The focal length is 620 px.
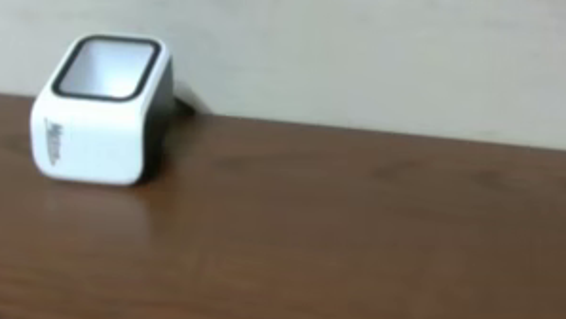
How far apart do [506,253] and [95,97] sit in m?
0.32

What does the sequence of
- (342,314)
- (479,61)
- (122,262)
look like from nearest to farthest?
(342,314), (122,262), (479,61)

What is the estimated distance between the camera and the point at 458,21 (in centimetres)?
53.8

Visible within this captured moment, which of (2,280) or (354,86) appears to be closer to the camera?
(2,280)

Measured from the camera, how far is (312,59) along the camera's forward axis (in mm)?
576

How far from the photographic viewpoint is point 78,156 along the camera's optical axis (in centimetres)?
47.9

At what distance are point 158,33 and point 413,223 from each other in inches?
11.82

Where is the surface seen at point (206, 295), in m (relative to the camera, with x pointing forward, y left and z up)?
(0.376, 0.046, -0.083)

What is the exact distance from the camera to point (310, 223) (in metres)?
0.45

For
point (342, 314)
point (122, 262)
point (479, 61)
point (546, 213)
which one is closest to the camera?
point (342, 314)

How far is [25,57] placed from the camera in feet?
2.07

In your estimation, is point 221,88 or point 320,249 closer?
point 320,249

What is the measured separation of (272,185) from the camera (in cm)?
50.2

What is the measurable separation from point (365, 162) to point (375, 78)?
0.276 ft

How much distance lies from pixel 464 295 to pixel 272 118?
29.1cm

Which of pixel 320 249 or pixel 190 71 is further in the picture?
pixel 190 71

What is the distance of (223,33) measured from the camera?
58.1 centimetres

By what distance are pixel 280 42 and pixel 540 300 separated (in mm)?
326

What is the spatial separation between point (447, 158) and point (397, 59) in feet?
0.33

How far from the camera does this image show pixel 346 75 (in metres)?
0.58

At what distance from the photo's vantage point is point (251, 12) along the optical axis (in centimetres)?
56.9

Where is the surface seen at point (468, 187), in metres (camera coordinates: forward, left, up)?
(0.507, -0.157, -0.023)

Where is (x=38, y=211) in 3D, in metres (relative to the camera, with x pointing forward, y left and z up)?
(0.459, 0.173, -0.038)
